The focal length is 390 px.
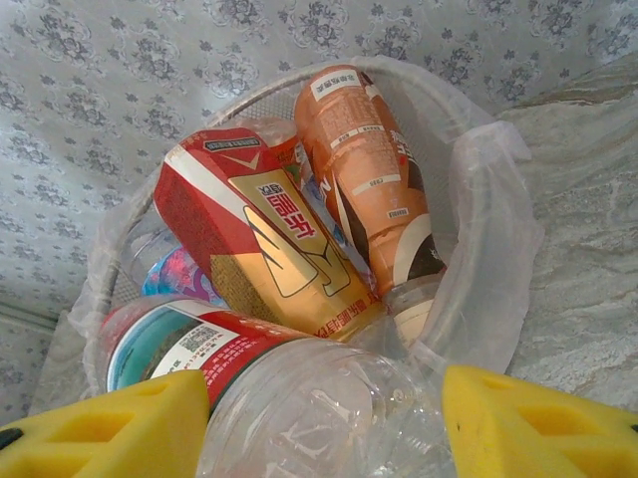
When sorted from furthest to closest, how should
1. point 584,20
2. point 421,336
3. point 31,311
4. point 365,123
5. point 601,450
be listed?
1. point 31,311
2. point 584,20
3. point 365,123
4. point 421,336
5. point 601,450

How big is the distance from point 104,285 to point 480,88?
471 mm

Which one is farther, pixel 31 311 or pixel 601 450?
pixel 31 311

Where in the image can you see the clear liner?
(488, 229)

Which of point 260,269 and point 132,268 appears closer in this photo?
point 260,269

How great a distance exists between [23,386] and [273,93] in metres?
0.86

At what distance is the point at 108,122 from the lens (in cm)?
48.4

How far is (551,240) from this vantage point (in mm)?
410

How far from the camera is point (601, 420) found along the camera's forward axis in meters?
0.06

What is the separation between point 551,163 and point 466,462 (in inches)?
18.10

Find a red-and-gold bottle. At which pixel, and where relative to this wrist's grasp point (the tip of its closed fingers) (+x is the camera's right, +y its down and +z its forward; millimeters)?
(250, 234), offset (-35, -38, 96)

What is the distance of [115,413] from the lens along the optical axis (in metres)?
0.07

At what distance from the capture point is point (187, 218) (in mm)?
207

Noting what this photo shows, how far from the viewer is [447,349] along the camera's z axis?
13.9 cm

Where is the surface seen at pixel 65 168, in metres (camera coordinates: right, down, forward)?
(-0.355, -0.099, 0.537)

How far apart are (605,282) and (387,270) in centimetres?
29.7

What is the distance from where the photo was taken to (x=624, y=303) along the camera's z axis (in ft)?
1.15

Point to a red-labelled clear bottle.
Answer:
(230, 363)

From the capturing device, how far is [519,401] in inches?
2.80

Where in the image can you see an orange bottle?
[359,169]

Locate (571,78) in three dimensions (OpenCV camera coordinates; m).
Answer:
(0.318, -0.204, 0.487)
